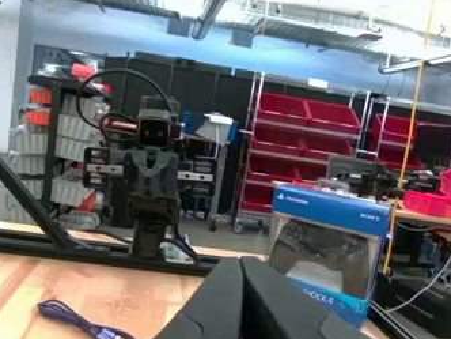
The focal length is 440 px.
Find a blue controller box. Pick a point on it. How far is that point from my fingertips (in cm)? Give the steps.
Where the fingertips would meet: at (237, 272), depth: about 10.9 cm
Blue controller box: at (330, 228), depth: about 64.1 cm
Forward = object depth - fingertip depth = 64.1 - 10.9 = 53.2 cm
Right of the fingertips: about 18.8 cm
Down from the fingertips: about 2.6 cm
Total distance = sqrt(forward^2 + right^2 + down^2) = sqrt(53.2^2 + 18.8^2 + 2.6^2) = 56.5 cm
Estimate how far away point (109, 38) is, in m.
4.908
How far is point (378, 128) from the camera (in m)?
4.285
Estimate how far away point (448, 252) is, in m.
3.501
